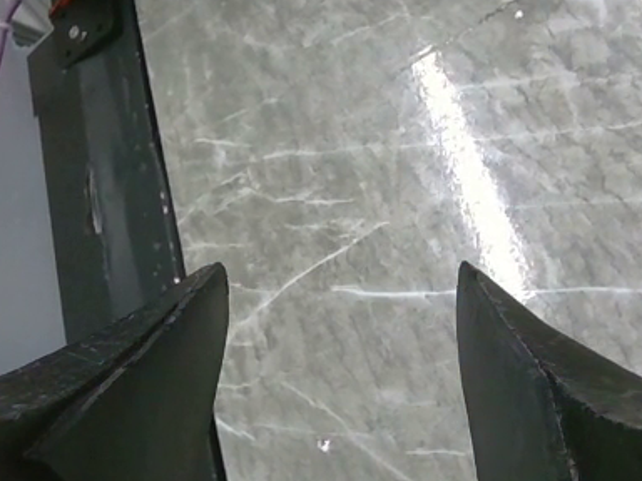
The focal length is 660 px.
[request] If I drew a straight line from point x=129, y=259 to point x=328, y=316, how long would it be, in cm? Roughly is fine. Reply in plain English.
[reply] They're about 17 cm apart.
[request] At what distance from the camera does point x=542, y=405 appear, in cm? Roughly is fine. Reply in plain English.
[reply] 8 cm, roughly.
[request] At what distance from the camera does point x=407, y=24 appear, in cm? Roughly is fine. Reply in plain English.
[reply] Roughly 36 cm from the viewpoint.
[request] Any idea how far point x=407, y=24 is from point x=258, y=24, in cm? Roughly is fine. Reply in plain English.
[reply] Looks like 11 cm.
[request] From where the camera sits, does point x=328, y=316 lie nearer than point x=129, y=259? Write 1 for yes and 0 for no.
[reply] 1
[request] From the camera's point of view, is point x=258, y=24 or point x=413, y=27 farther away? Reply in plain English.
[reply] Point x=258, y=24 is deeper.
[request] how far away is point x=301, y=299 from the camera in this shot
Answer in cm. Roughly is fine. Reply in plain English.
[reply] Its depth is about 38 cm.
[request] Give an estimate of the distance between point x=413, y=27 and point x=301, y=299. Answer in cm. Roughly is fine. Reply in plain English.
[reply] Around 16 cm.
